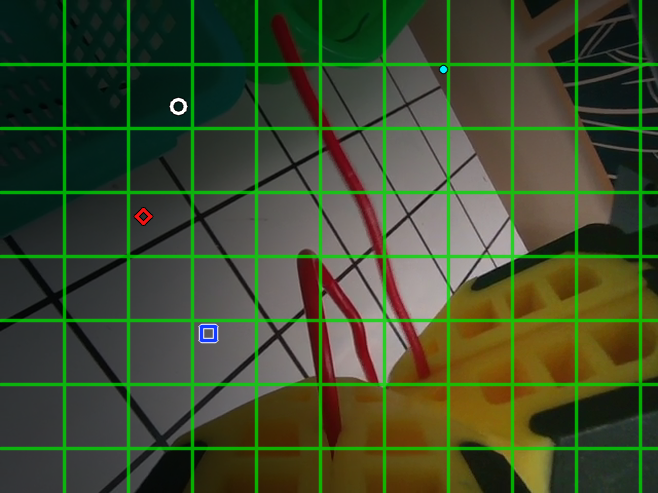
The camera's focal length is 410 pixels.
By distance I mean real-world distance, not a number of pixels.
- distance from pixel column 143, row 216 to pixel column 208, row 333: 85 mm
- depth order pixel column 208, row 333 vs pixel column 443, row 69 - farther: pixel column 443, row 69
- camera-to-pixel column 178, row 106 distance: 174 mm
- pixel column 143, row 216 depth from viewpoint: 257 mm
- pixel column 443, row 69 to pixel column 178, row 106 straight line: 494 mm
